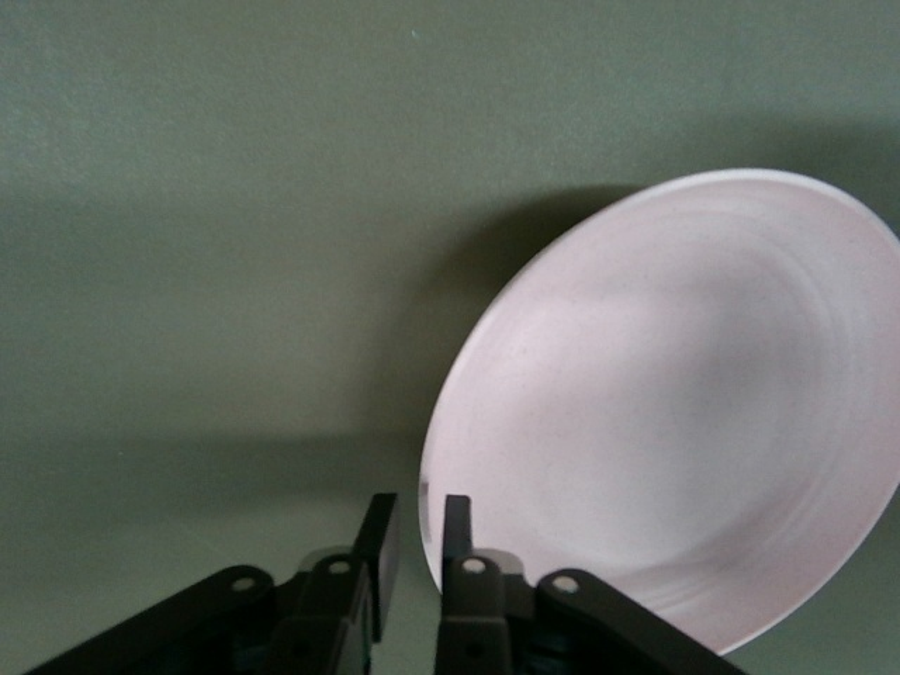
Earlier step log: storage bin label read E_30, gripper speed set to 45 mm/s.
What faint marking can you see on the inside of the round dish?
Faint curved, concentric rings
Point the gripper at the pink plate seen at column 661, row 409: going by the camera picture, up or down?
up
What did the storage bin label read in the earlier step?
The storage bin label read E_30.
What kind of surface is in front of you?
It's a plain, grey-green surface with soft shadows across it.
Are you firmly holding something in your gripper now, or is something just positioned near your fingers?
I don't appear to have a firm grip on anything; the rim of a pale dish is right by my open fingers.
